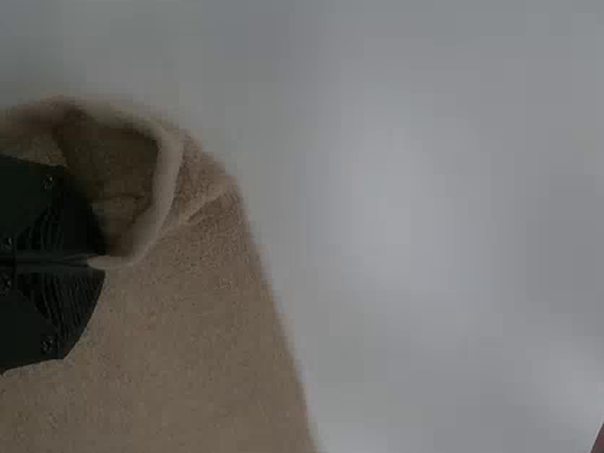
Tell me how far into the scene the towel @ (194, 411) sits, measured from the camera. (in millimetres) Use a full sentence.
From where the picture was taken, the towel @ (194, 411) is about 284 mm away.
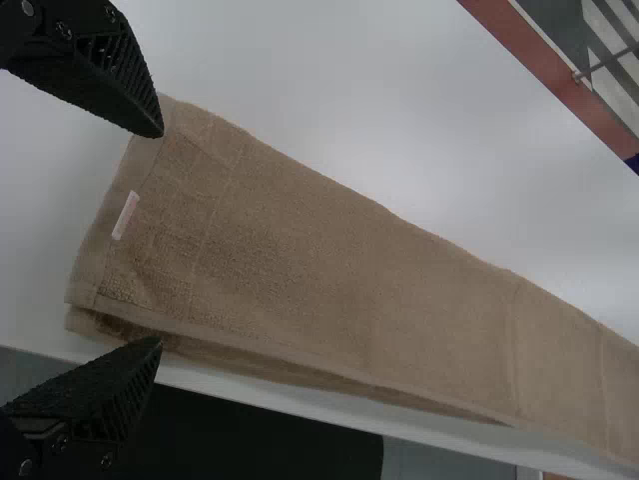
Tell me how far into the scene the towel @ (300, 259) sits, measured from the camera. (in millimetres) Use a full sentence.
From where the picture was taken, the towel @ (300, 259) is about 293 mm away.
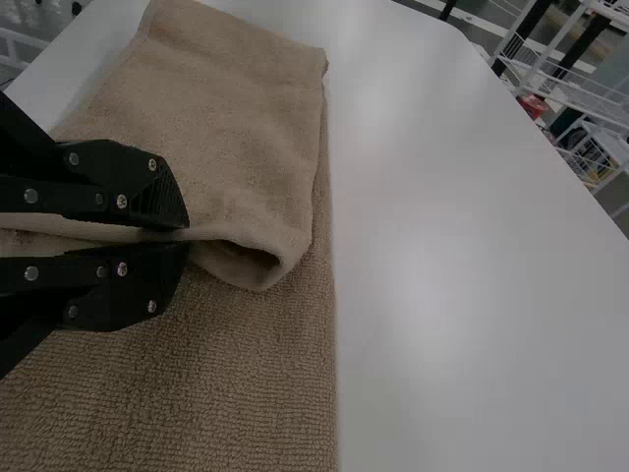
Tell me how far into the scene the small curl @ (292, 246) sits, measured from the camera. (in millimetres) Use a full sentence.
From where the picture was taken, the small curl @ (292, 246) is about 227 mm away.
